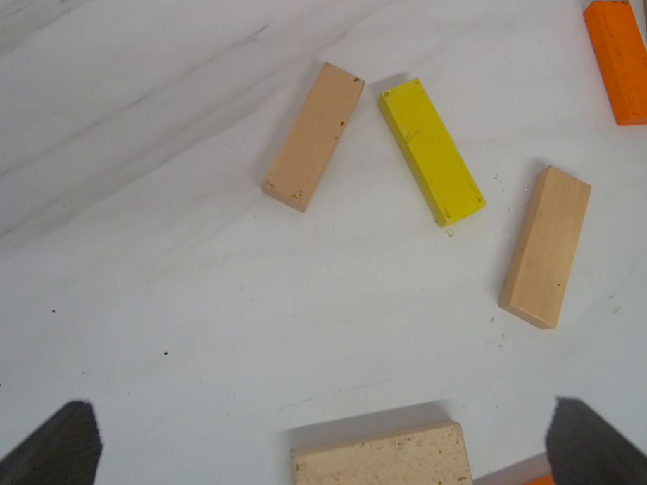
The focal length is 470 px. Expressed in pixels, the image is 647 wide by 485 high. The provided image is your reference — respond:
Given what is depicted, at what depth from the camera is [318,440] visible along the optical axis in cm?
26.9

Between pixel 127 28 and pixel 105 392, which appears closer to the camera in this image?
pixel 105 392

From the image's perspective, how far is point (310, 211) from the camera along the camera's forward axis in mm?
290

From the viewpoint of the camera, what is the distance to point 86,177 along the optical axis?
0.924ft

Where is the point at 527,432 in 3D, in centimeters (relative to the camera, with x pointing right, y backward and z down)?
(11.2, -27.9, 9.5)

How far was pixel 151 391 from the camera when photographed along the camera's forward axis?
10.45 inches

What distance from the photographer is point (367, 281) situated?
0.937 feet

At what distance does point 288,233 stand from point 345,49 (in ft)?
0.415

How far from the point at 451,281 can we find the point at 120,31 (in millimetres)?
261

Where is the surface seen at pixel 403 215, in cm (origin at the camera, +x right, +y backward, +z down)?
(5.0, -29.5, -1.8)

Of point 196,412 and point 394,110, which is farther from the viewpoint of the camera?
point 394,110

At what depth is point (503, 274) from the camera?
0.962ft

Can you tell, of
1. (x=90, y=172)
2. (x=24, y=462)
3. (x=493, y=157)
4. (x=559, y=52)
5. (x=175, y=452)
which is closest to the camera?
(x=24, y=462)

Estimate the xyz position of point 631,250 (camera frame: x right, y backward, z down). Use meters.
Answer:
(0.195, -0.304, 0.003)

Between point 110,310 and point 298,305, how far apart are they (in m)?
0.103

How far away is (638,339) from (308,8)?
0.944 ft

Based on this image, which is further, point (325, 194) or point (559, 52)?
point (559, 52)

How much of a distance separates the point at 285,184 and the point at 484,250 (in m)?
0.128

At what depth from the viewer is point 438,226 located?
0.969 feet

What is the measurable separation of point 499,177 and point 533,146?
34 millimetres

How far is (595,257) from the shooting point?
30.1 cm

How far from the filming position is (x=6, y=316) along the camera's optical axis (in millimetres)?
265

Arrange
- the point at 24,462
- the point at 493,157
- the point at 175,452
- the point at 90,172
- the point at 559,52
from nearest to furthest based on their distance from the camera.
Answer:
1. the point at 24,462
2. the point at 175,452
3. the point at 90,172
4. the point at 493,157
5. the point at 559,52
